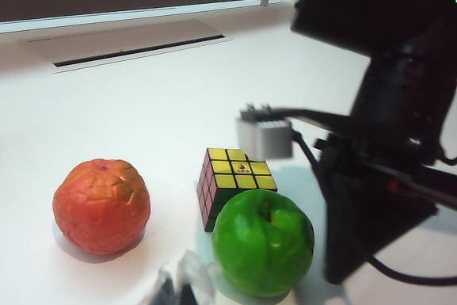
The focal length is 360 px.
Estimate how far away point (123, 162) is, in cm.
29.4
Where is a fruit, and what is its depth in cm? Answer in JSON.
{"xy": [100, 203], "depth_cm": 26.0}
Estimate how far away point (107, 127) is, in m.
0.44
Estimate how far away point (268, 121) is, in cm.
21.0
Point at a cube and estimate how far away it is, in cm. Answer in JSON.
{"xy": [229, 173], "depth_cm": 32.4}
